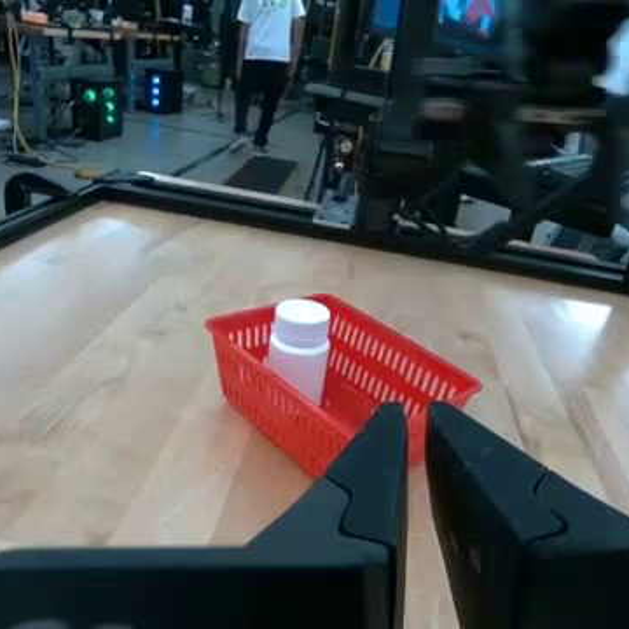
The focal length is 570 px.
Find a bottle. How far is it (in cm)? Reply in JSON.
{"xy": [297, 341], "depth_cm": 35.8}
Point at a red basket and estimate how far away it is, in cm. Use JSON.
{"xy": [383, 369], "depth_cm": 41.2}
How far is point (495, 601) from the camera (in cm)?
6.9
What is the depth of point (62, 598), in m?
0.04
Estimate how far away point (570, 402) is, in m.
0.47
